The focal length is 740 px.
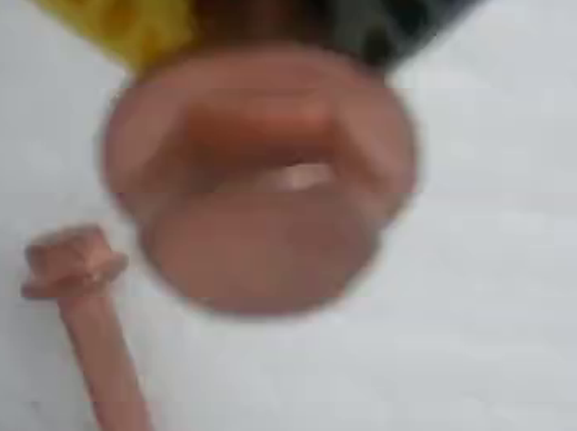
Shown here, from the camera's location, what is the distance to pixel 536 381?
0.272 metres

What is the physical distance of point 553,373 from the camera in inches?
10.72

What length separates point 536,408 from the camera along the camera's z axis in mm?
270

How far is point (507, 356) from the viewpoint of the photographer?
0.276 meters

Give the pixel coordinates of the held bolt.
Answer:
(260,172)

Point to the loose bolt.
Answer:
[105,392]
